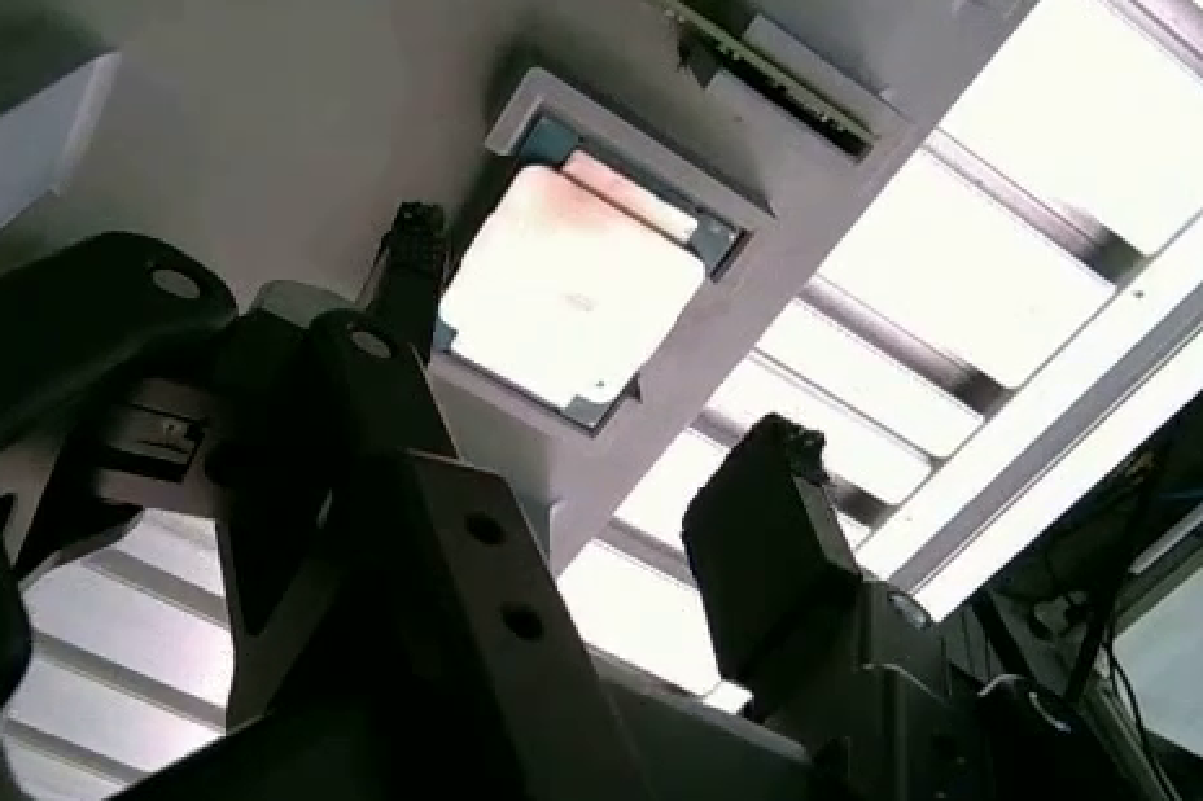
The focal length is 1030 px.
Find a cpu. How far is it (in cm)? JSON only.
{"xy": [569, 286], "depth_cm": 20.3}
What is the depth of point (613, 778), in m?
0.07
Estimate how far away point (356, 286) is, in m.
0.22
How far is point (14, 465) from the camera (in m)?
0.08
